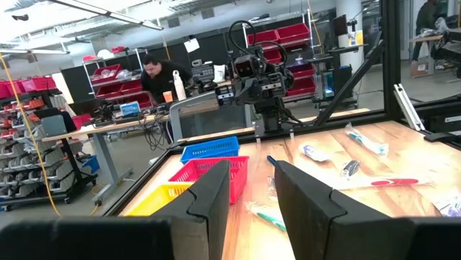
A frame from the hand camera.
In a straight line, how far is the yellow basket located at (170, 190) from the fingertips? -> Something like 15.5 inches.
